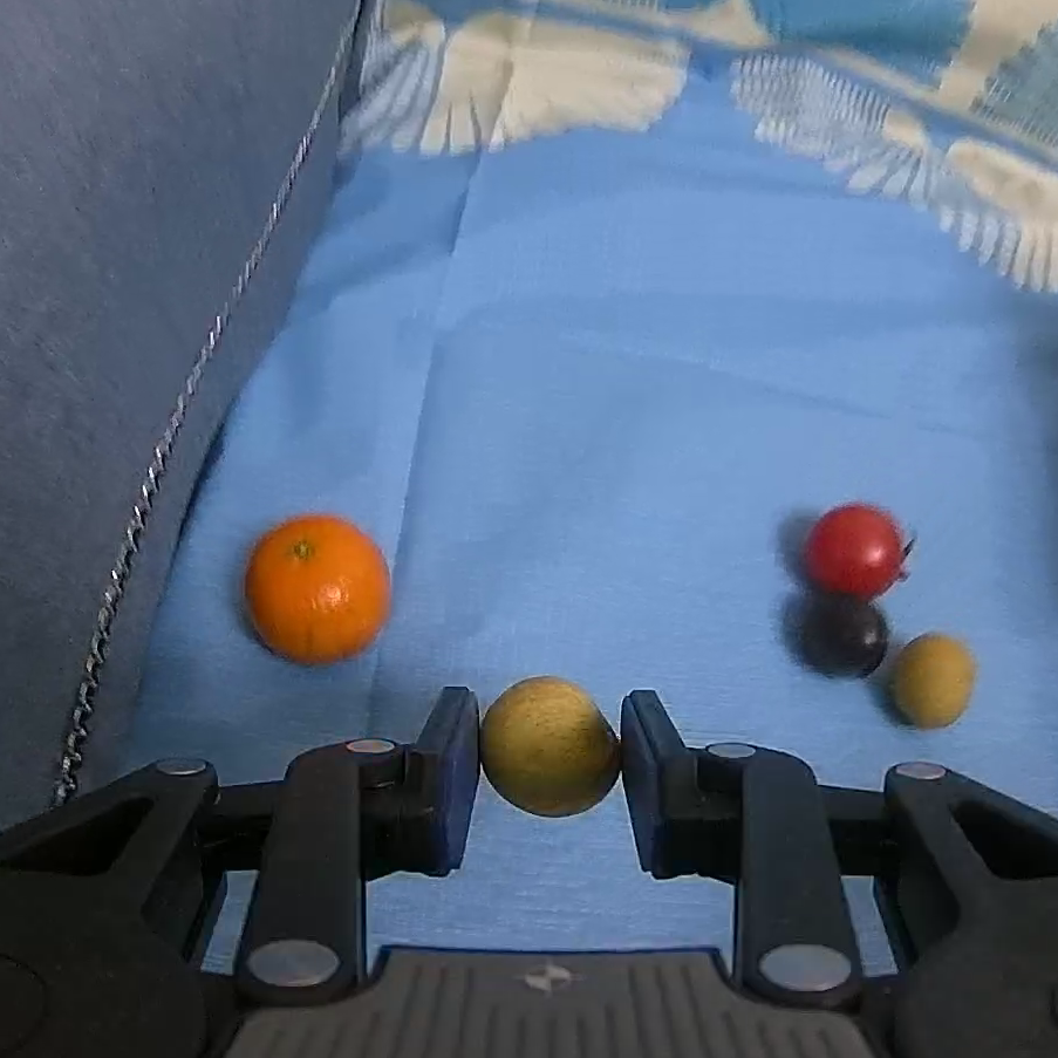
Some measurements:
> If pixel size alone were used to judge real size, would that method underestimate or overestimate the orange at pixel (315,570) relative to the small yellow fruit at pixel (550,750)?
Underestimate.
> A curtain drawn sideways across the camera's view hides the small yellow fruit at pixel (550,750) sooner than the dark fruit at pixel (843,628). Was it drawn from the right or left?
Left.
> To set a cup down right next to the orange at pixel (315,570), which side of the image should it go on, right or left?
Left.
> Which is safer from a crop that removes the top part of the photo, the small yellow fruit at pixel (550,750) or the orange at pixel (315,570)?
The small yellow fruit.
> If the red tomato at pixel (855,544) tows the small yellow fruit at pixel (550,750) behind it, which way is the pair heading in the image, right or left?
Right.
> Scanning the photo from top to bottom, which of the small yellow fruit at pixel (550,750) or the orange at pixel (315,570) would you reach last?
The small yellow fruit.
